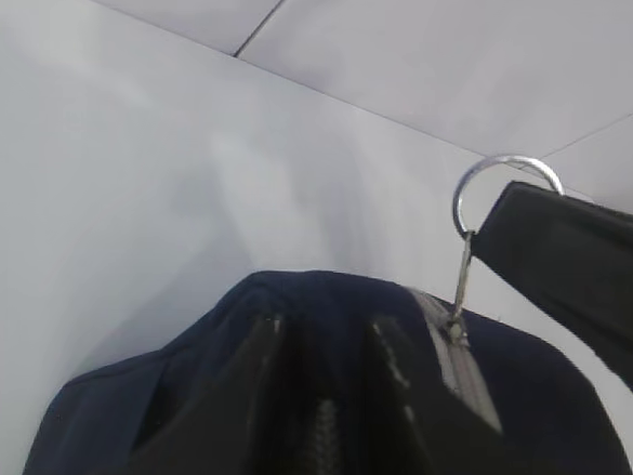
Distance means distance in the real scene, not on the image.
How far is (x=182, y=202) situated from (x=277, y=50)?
0.162m

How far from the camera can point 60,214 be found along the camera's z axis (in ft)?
0.998

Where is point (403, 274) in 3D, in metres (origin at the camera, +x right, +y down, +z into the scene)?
(0.078, 0.033, 0.479)

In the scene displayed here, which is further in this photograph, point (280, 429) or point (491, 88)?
point (491, 88)

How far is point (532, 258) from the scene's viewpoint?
155mm

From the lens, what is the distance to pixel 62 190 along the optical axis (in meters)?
0.309

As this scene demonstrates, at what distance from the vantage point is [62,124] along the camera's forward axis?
1.061 ft

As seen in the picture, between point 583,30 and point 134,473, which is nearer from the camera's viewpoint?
point 134,473

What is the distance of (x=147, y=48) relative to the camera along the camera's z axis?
1.267 feet

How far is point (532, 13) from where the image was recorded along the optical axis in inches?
16.20

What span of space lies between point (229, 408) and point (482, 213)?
1.838 feet

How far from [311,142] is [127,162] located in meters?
0.172

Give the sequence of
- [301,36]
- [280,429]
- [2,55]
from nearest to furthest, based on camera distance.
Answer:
[280,429]
[2,55]
[301,36]

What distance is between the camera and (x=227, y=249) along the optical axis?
0.369 m

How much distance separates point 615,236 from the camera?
0.471 feet

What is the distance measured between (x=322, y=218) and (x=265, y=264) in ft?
0.254

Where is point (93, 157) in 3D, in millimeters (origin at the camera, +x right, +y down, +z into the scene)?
(-138, -50, 329)

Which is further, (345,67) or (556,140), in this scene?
(556,140)

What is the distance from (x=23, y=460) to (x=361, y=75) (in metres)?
0.376

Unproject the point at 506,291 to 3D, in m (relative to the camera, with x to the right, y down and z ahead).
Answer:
(0.204, 0.058, 0.575)

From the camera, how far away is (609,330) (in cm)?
14.9

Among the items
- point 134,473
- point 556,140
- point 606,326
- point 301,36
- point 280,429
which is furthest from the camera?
point 556,140

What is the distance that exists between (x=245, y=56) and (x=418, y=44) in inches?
5.69
